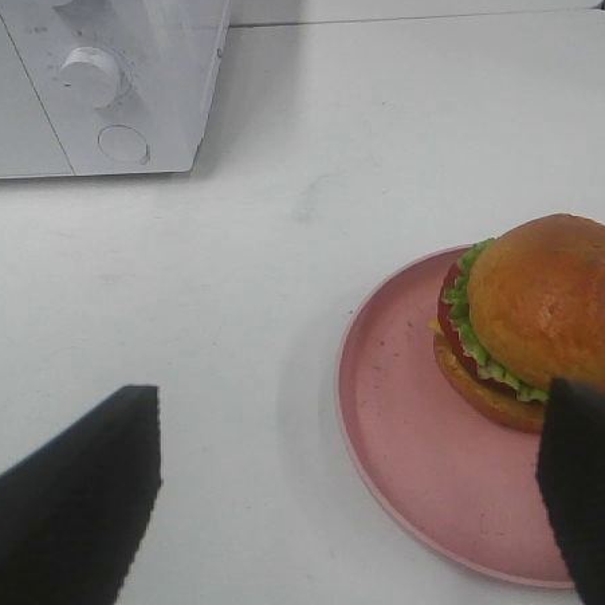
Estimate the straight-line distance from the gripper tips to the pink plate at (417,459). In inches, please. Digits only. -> 10.5
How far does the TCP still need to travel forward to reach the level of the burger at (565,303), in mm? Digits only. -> 189
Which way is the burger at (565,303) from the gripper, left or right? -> right
